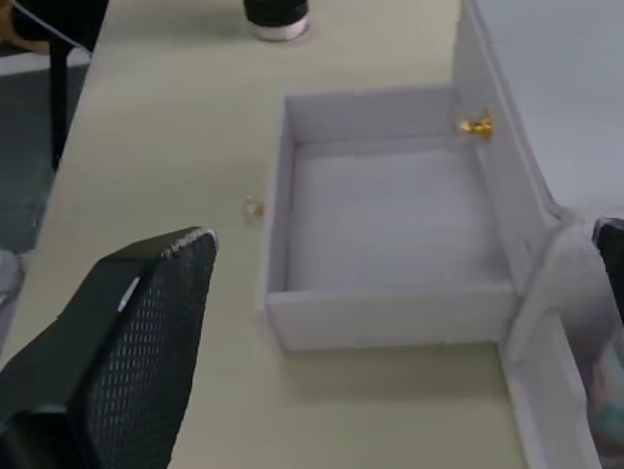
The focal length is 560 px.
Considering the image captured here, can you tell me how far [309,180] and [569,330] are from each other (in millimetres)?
173

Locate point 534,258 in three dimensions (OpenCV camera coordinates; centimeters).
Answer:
(8.2, 0.9, 20.1)

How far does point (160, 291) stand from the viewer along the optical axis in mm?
78

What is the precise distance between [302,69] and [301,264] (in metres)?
0.183

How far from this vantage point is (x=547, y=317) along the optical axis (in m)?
0.221

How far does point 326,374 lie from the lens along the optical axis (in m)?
0.277

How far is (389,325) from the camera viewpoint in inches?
10.24

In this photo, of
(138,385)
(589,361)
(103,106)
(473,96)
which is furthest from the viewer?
(103,106)

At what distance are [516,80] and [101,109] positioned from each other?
0.298 metres

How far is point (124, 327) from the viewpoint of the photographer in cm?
6.7

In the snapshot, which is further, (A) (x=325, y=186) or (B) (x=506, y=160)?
(A) (x=325, y=186)

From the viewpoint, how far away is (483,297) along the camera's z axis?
0.238 meters

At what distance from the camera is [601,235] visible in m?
0.101

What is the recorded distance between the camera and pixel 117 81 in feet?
1.383

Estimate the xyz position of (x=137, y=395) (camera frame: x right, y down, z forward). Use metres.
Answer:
(-0.021, 0.019, 0.071)

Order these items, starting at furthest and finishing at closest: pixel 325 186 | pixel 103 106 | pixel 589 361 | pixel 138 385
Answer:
pixel 103 106
pixel 325 186
pixel 589 361
pixel 138 385

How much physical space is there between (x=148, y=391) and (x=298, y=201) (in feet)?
0.857

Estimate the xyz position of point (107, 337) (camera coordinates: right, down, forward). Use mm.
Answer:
(-23, 11, 65)

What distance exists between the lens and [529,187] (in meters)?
0.198

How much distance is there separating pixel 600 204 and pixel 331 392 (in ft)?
0.500

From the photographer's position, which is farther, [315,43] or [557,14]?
[315,43]

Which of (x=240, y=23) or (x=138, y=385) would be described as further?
(x=240, y=23)

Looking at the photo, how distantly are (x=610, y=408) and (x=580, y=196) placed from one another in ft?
0.271
